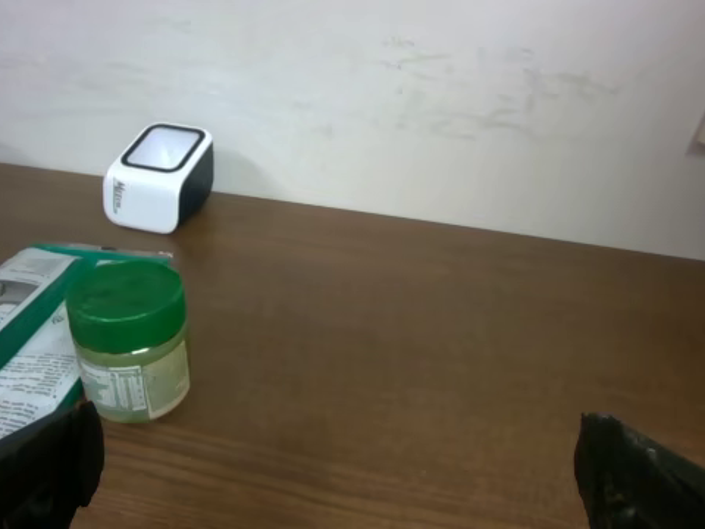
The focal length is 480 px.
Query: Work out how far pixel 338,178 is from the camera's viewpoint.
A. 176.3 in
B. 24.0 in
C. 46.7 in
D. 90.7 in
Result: B
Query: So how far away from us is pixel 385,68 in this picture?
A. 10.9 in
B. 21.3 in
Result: B
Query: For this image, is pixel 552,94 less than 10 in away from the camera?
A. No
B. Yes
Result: A
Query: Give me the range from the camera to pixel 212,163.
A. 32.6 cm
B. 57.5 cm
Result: B
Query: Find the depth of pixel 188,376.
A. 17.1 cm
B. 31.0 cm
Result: B
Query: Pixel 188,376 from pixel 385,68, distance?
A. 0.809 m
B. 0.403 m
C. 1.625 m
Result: B
